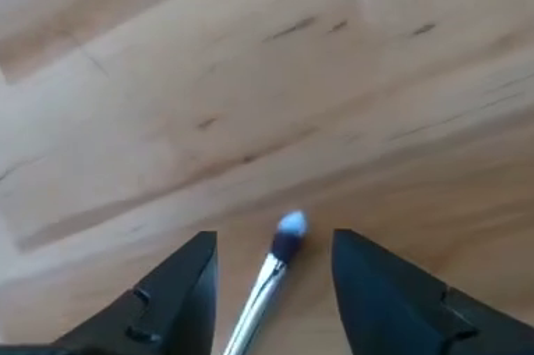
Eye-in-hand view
Say whether the single thin makeup brush at [262, 284] is less than 4 cm from the pincer tips. Yes.
